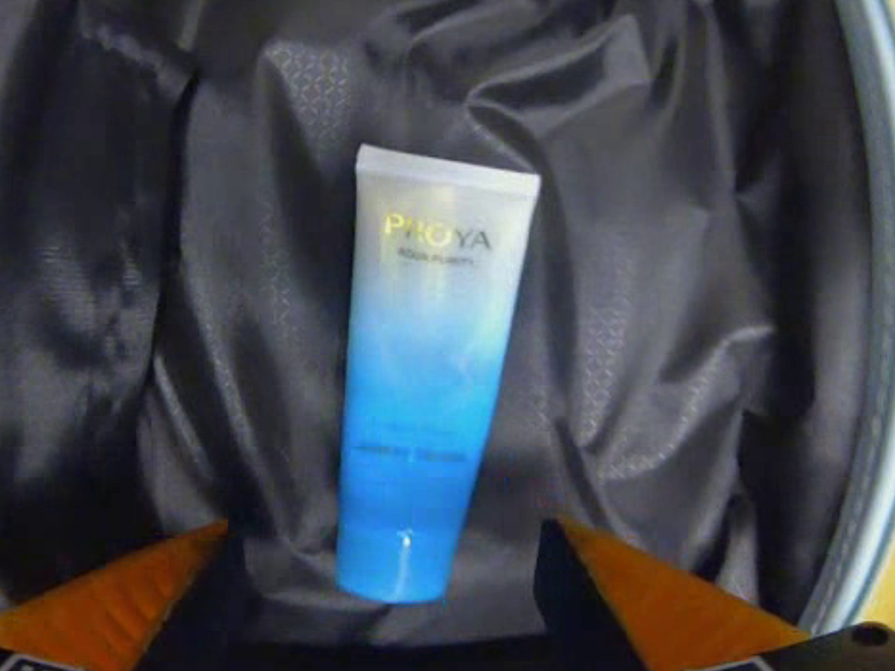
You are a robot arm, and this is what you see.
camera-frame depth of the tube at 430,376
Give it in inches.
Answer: 5.7 in.
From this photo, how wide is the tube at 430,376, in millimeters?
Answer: 39 mm.
